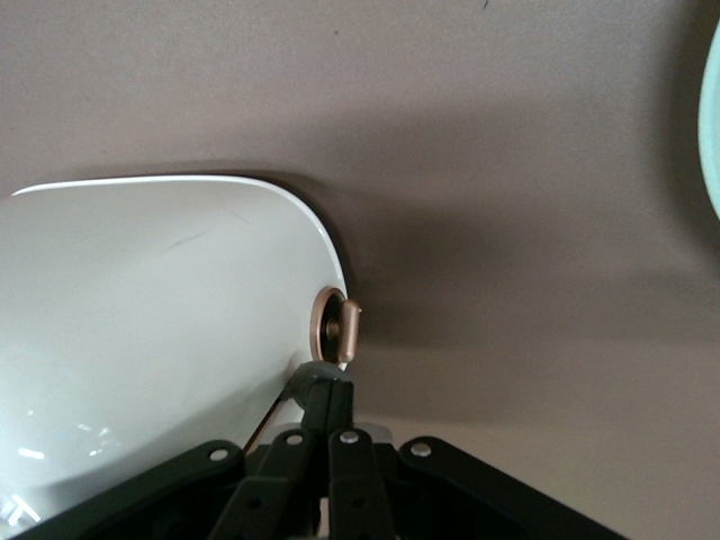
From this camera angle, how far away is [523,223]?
0.198 m

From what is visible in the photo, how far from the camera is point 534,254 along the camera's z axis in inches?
8.00

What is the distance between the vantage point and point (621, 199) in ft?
0.598

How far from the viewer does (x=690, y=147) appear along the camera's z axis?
0.167 m

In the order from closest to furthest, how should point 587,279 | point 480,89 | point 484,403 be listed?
point 480,89 < point 587,279 < point 484,403

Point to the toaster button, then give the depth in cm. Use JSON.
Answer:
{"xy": [341, 327], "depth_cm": 20.1}

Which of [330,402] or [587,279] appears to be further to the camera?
[587,279]

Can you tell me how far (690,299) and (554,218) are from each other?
2.80 inches

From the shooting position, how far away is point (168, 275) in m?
0.135

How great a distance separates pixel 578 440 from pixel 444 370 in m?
0.084

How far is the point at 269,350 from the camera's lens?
152 mm

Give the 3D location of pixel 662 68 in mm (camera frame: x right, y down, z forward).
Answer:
(110, -75, 158)

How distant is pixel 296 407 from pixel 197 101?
15.8 centimetres

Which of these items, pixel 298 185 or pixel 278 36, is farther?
pixel 298 185

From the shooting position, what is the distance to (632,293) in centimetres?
19.8

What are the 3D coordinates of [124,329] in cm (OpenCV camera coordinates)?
(-6.4, 1.6, 11.5)

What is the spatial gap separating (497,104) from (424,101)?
3.1cm

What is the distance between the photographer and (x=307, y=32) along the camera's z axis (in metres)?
0.188
